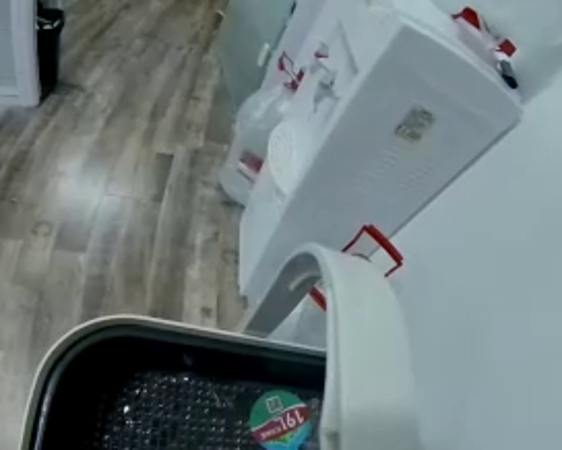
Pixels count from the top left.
In camera coordinates, the point at column 503, row 230 has a depth of 44.3 cm.
In camera coordinates, the point at column 244, row 93 has a depth of 140.9 cm.
In camera coordinates, the point at column 110, row 186 has a depth of 107.6 cm.
In camera coordinates, the point at column 296, row 219 has a depth of 67.2 cm.
